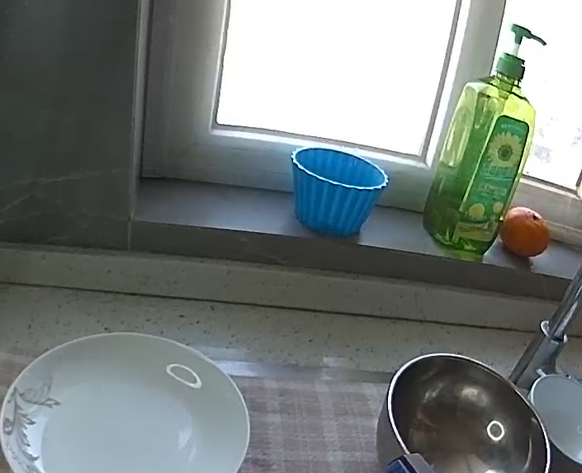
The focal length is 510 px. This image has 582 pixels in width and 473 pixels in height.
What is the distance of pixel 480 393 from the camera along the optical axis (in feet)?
1.272

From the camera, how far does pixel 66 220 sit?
0.494 meters

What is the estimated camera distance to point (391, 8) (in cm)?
58.3

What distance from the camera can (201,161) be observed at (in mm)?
611

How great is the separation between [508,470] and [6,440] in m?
0.371

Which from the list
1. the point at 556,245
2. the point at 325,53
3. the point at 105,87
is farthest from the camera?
the point at 556,245

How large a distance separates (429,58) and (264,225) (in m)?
0.317

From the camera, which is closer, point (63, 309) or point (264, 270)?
point (63, 309)

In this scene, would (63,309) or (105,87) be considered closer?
(105,87)

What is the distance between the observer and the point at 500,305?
0.629 m

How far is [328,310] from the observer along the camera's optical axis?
0.587 m

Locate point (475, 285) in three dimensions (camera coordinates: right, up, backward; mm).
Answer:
(237, -54, -618)

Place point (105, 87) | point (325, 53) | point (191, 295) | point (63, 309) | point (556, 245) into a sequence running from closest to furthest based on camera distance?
point (105, 87), point (63, 309), point (191, 295), point (325, 53), point (556, 245)

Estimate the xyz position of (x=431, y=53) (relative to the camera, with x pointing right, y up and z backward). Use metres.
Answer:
(0.191, 0.239, -0.618)

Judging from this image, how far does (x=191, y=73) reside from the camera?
0.560 meters

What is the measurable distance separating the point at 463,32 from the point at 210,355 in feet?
1.624

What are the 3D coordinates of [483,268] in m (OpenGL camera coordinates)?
(0.245, -0.033, -0.611)

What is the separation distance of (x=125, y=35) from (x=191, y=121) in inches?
7.21

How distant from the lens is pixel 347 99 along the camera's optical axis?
0.639m

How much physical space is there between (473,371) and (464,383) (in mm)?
13

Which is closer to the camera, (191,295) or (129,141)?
(129,141)

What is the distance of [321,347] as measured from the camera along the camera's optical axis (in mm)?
532

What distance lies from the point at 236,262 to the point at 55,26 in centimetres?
30.6
